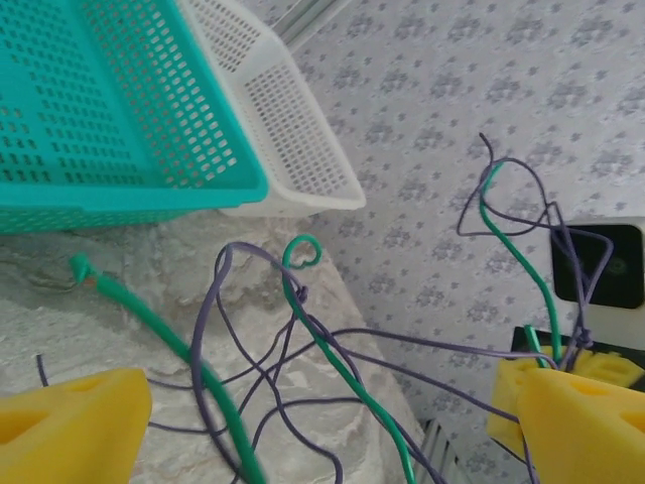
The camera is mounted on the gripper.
1. As seen in the photo, which lies farther from the camera: the point at x=511, y=119 or the point at x=568, y=412? Answer in JSON.
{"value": "point at x=511, y=119"}
2. What's the depth of the point at x=334, y=48 in this frame in centimetres? Round it. Answer in JSON.
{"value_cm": 70}
3. Which object has the greater depth, the point at x=163, y=256 or the point at x=428, y=32? Answer in JSON.
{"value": "point at x=428, y=32"}
4. Does the point at x=159, y=125 appear deeper in the image than the point at x=333, y=370? Answer in JSON.
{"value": false}
5. Between the point at x=159, y=125 and the point at x=428, y=32, how far is it in centimetres? Round it. Answer in JSON.
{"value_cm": 46}
